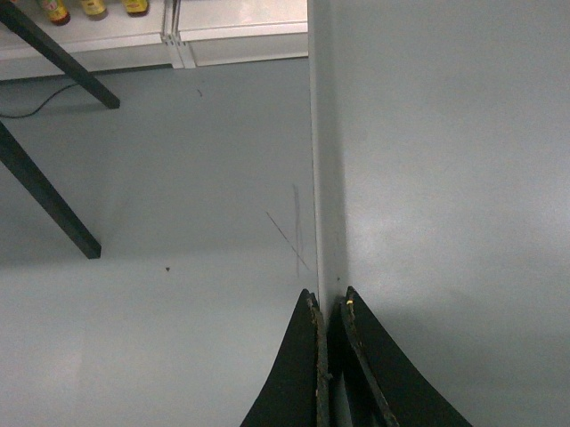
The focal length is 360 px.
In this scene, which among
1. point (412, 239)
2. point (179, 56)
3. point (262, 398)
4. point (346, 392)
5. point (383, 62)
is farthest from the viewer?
point (179, 56)

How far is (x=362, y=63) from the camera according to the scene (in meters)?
0.134

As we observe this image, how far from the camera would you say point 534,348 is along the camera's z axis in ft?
0.330

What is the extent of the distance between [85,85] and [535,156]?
124.2 centimetres

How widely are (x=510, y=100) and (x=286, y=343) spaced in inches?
4.56

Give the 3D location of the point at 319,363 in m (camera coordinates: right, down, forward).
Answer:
(0.005, 0.029, 0.074)

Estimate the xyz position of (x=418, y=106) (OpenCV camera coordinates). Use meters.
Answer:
(0.044, -0.041, 0.128)

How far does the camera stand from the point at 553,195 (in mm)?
115

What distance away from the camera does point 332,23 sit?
14.1 centimetres

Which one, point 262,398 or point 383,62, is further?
point 383,62

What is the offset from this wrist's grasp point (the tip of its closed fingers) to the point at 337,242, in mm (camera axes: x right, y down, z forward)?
(5, -16, 10)

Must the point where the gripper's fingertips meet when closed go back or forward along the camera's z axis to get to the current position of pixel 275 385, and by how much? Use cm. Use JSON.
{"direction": "back", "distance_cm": 3.3}

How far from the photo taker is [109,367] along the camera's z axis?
2.927ft

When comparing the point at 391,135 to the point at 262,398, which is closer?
the point at 262,398

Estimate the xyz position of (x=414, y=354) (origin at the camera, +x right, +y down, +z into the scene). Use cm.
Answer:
(3.5, 3.8, 10.3)

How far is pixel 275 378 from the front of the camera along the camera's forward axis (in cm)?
6.8

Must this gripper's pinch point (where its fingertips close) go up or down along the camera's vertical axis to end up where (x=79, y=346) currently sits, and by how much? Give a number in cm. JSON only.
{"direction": "down", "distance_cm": 29.6}

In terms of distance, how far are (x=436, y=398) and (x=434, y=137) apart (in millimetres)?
88

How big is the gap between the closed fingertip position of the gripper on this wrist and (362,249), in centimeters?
2.1

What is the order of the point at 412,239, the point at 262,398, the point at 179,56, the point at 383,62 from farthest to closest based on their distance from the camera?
1. the point at 179,56
2. the point at 383,62
3. the point at 412,239
4. the point at 262,398

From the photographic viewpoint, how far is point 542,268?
0.353 ft

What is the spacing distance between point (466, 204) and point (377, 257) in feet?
0.116

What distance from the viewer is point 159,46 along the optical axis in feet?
3.862

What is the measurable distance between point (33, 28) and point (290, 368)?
1100 millimetres

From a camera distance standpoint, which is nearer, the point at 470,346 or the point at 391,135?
the point at 470,346

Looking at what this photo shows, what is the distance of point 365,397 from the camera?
74 mm

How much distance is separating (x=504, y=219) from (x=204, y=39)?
1246 mm
